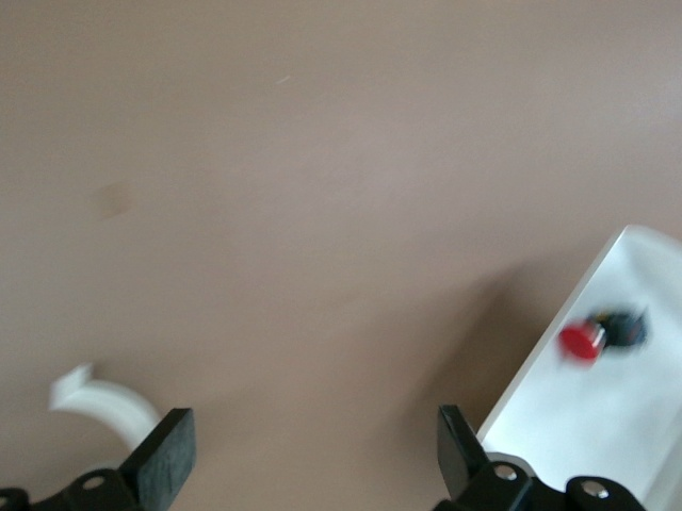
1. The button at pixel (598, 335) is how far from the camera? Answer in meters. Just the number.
0.395
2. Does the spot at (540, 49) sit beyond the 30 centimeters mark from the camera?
Yes.
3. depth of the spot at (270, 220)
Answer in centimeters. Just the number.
45.1
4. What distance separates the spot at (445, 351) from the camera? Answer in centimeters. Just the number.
51.1
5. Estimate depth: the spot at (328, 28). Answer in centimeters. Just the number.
46.9
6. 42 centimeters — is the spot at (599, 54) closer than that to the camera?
No.
